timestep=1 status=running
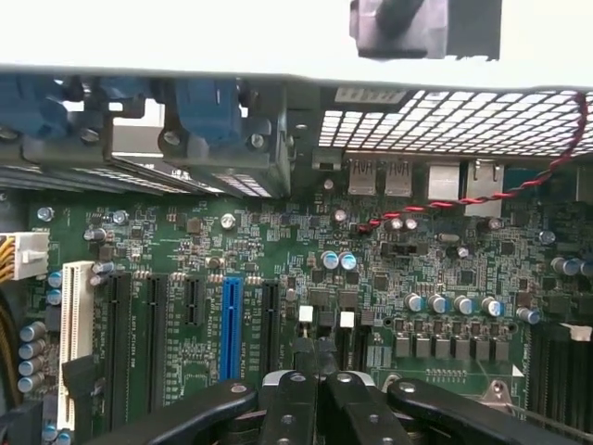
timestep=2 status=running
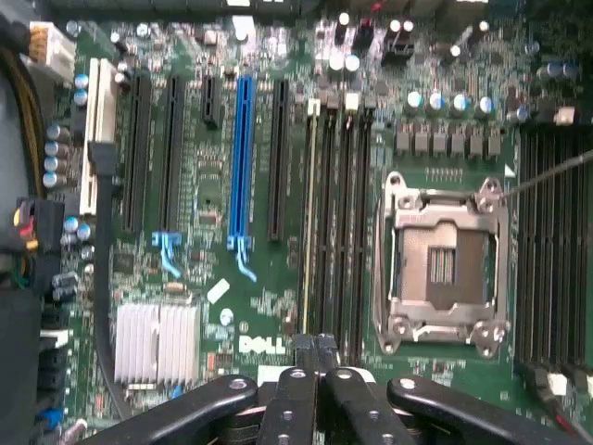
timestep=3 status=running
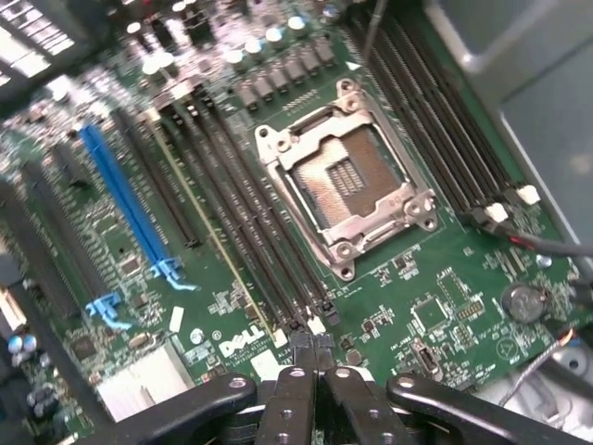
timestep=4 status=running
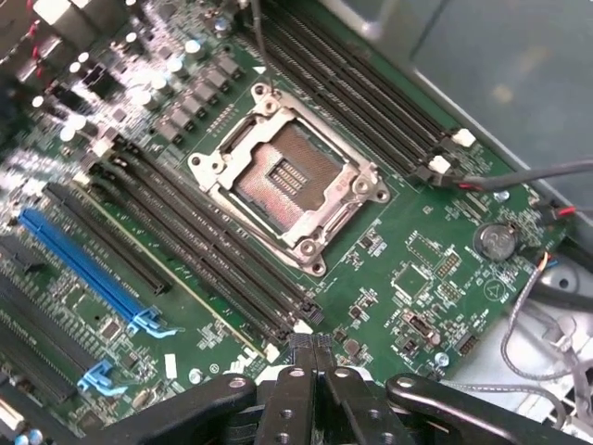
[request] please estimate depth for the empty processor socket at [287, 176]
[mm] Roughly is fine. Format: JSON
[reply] {"answer_mm": 211}
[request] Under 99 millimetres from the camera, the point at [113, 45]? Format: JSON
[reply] {"answer": false}
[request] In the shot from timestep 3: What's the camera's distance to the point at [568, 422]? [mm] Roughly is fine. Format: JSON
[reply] {"answer_mm": 226}
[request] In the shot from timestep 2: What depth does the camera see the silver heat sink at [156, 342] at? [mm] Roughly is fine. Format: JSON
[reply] {"answer_mm": 199}
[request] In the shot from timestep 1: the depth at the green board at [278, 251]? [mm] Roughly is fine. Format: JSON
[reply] {"answer_mm": 196}
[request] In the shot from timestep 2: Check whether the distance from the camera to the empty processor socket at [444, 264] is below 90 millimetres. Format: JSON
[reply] {"answer": false}
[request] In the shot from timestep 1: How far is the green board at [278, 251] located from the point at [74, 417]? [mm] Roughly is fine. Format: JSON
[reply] {"answer_mm": 132}
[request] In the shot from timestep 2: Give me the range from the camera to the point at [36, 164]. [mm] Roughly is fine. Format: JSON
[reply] {"answer_mm": 205}
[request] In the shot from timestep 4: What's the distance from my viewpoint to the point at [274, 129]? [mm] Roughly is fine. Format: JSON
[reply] {"answer_mm": 208}
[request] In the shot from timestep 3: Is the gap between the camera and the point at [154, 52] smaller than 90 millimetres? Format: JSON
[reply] {"answer": false}
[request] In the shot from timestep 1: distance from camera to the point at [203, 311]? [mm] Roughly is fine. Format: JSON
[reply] {"answer_mm": 194}
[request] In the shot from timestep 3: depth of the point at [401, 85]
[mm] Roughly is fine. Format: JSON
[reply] {"answer_mm": 213}
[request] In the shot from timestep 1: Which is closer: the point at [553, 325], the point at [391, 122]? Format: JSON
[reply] {"answer": "point at [391, 122]"}
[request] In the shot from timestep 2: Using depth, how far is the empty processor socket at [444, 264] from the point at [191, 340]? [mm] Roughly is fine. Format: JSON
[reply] {"answer_mm": 147}
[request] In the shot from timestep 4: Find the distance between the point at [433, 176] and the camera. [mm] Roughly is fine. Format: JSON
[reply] {"answer_mm": 193}
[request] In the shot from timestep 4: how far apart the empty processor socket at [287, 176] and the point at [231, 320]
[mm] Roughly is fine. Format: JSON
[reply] {"answer_mm": 87}
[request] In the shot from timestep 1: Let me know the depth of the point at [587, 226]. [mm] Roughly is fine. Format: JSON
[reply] {"answer_mm": 194}
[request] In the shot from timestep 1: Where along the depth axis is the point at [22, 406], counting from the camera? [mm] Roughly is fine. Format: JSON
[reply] {"answer_mm": 193}
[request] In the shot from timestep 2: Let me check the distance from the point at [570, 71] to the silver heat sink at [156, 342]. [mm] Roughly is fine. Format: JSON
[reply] {"answer_mm": 277}
